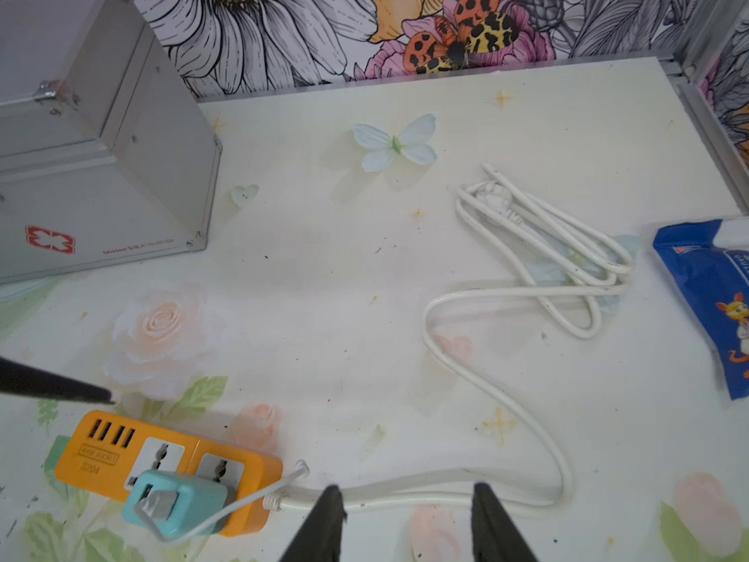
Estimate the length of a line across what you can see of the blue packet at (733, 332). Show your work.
Actual size ≈ 14.3 cm
Endpoints: (717, 219), (743, 397)
Apparent size = √((743 − 717)² + (397 − 219)²) = 180 px
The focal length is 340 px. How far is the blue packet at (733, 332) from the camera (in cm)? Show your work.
Depth = focal length × actual size ÷ apparent size = 340 × 14.3 ÷ 180 = 27.0 cm
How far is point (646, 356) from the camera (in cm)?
28.1
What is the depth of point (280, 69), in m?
0.493
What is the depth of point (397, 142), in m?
0.414
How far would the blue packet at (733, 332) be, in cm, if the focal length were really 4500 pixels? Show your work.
Depth = focal length × actual size ÷ apparent size = 4500 × 14.3 ÷ 180 = 357.5 cm
